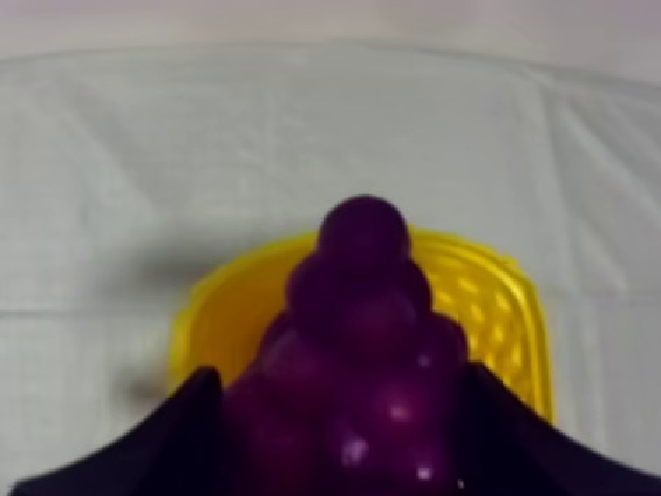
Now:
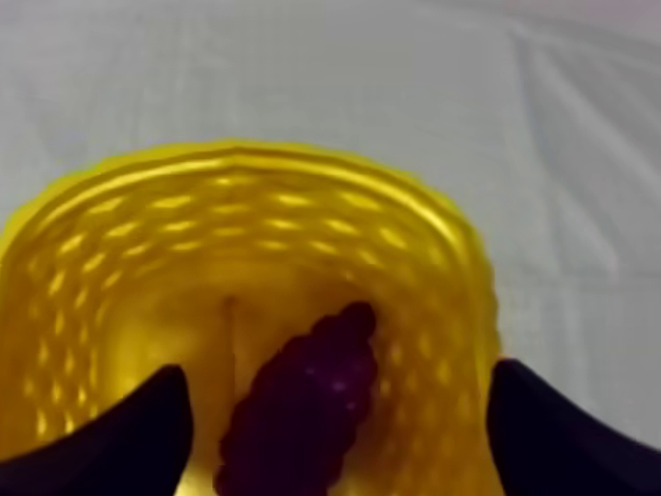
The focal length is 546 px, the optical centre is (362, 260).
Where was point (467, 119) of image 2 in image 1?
[506, 167]
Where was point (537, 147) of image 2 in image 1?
[562, 189]
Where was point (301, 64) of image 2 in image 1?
[368, 121]
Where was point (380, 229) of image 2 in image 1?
[457, 279]
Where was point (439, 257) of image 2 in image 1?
[504, 301]
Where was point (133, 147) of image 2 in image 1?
[231, 198]
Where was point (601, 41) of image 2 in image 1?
[614, 86]
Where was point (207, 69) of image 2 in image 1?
[288, 125]
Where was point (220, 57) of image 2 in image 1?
[298, 115]
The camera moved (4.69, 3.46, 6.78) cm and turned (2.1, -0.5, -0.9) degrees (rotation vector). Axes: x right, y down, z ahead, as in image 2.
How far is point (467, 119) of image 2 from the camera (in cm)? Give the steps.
In image 1: (506, 167)
Lens distortion: small
Without the rotation = (506, 167) rotated by (-2.1, 0.5, 0.9) degrees = (512, 190)
Disparity in y = 190 - 119 = 71 px
Pixels from centre = 190 - 260 = -70 px
Depth = (focal length * move down - pixels from centre * move ahead) / disparity = (546 * 3.46 - (-70) * 6.78) / 71 = (1889.16 - (-474.6)) / 71 = 2363.76 / 71 = 33.3 cm
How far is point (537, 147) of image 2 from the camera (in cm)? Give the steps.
In image 1: (562, 189)
Lens distortion: too large to triangulate
Depth by eye ~ 33.3 cm
